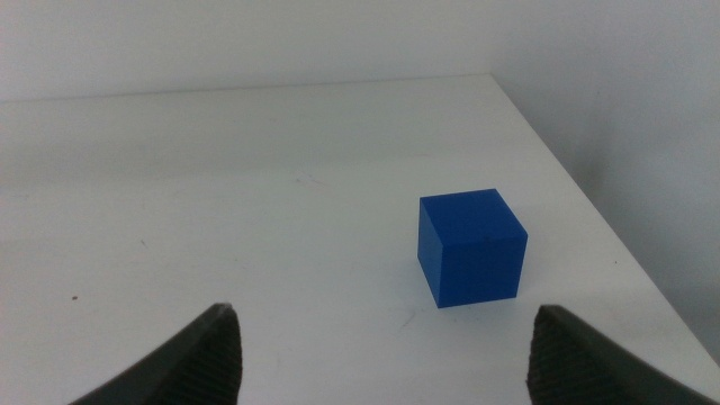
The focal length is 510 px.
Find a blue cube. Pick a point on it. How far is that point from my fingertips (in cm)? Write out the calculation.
Where the fingertips would meet: at (388, 337), depth ≈ 11.9 cm
Blue cube: at (470, 232), depth ≈ 29.3 cm
Forward = object depth − fingertip depth = 29.3 − 11.9 = 17.4 cm
Right of the fingertips ≈ 5.7 cm
Down from the fingertips ≈ -1.4 cm
Total distance = √(forward² + right² + down²) = √(17.4² + 5.7² + (-1.4)²) = 18.4 cm
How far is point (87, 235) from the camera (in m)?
0.382
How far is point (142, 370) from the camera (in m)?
0.084
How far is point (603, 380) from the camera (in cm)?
8.7
